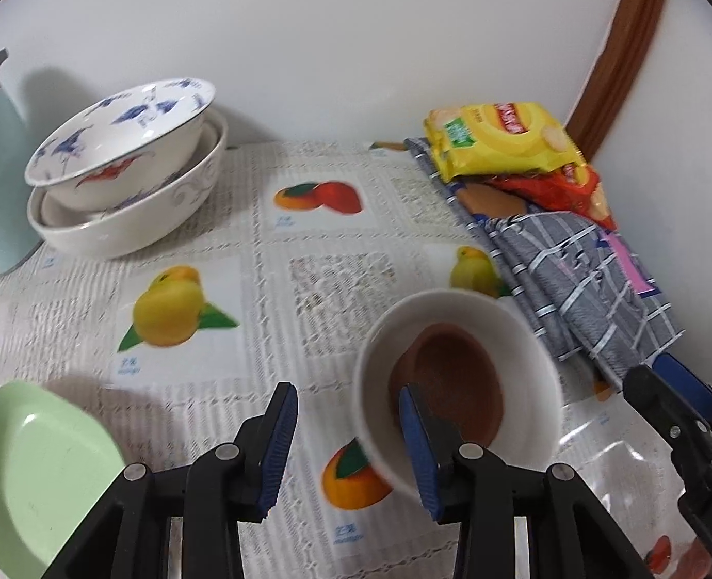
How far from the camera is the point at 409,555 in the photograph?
0.133m

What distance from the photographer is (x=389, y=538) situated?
0.455 ft

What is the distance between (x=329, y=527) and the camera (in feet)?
0.454

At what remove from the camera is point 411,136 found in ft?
1.328

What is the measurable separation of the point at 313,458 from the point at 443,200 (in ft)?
0.926

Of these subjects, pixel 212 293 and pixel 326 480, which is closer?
pixel 326 480

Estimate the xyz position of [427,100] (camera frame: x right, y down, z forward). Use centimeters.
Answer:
(9.7, -25.4, 36.4)

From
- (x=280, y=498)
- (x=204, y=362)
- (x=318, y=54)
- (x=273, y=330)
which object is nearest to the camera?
(x=280, y=498)

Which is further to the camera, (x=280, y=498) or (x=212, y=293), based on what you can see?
(x=212, y=293)

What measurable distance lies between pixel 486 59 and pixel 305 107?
0.257 m

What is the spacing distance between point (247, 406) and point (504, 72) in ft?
1.662

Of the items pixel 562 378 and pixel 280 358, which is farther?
pixel 562 378

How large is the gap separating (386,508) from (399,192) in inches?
11.20

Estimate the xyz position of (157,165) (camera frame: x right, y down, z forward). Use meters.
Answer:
(-0.136, -0.089, 0.177)

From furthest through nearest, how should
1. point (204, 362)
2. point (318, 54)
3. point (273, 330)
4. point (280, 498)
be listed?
point (318, 54)
point (273, 330)
point (204, 362)
point (280, 498)

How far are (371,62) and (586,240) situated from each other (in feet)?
1.022

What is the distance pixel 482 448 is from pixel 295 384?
0.133 m

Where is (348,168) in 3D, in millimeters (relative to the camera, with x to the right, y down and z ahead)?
(-8, -132, 329)

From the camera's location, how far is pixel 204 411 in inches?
6.42

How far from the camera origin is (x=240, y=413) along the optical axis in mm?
167

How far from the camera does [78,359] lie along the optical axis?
6.14 inches

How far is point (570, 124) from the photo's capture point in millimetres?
433

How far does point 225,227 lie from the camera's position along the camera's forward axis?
0.247m
